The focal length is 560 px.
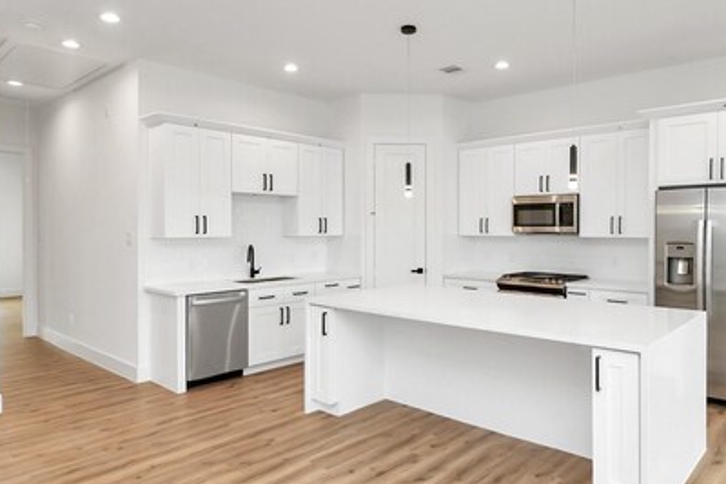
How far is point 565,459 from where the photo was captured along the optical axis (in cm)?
328

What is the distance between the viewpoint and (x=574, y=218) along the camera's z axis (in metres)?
5.42

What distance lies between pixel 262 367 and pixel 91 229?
231 centimetres

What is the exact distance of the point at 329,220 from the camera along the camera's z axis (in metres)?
6.37

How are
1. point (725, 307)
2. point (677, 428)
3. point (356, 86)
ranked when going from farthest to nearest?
point (356, 86) → point (725, 307) → point (677, 428)

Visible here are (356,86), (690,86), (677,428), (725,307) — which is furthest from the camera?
(356,86)

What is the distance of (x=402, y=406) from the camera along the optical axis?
4.26 metres

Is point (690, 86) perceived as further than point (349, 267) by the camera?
No

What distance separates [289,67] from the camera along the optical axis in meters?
5.32

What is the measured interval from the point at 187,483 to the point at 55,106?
531 cm

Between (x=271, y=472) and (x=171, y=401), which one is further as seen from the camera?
(x=171, y=401)

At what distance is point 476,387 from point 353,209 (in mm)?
3075

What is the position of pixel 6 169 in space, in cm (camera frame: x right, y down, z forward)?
(-676, -139, 1107)

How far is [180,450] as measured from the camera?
362 cm

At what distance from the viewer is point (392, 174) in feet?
20.6

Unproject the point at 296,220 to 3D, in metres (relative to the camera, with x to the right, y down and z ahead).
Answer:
(-0.71, -0.24, 6.17)

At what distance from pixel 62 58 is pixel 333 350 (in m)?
3.58

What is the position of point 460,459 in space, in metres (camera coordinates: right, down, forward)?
(0.59, 1.31, 3.34)

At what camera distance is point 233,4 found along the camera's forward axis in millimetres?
3857

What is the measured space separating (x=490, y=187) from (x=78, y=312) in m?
4.68

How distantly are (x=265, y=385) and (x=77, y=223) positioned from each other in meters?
2.93

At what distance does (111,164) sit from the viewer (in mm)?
5605

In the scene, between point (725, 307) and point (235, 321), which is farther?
point (235, 321)
